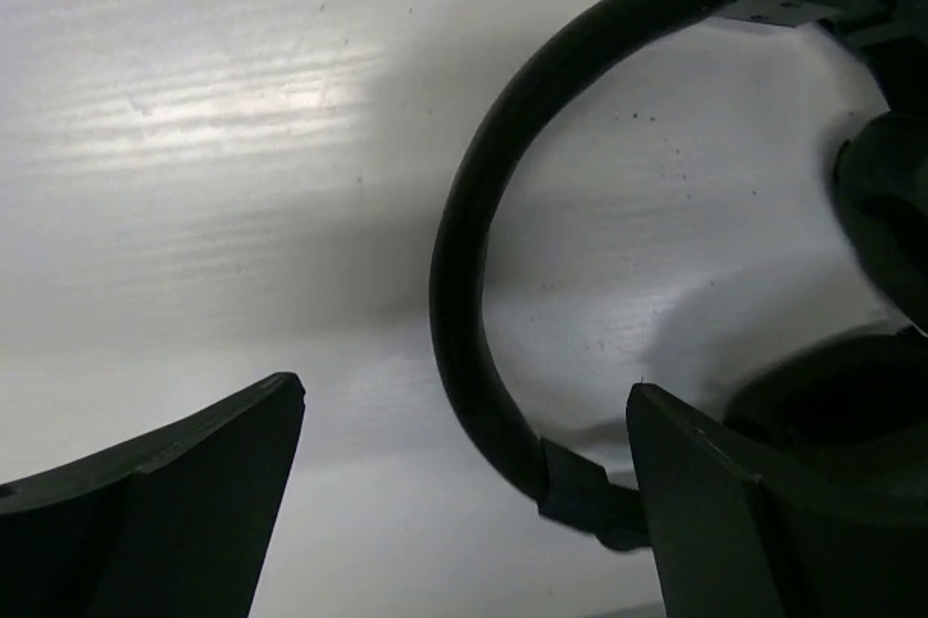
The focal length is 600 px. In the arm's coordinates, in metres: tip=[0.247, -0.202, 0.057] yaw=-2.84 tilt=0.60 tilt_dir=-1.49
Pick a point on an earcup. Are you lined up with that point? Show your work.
Earcup: at (904, 174)
Where the gripper would land if it went straight down: (455, 367)
Error right in the picture ≈ 0.120 m
Error up in the picture ≈ 0.052 m
Picture right, in the arm's axes = (cos(yaw), sin(yaw)) = (cos(-2.84), sin(-2.84)) = (-0.955, -0.297)
Picture up, in the arm's axes = (-sin(yaw), cos(yaw)) = (0.297, -0.955)
Move = error right × picture right + error up × picture up = 0.120 × (-0.955, -0.297) + 0.052 × (0.297, -0.955) = (-0.099, -0.085) m
Target = tip + move = (0.247, -0.202) + (-0.099, -0.085) = (0.148, -0.287) m
Distance to move = √((-0.099)² + (-0.085)²) = 0.130 m
Lined up (within 0.02 m)? 0.130 ≥ 0.02, so no
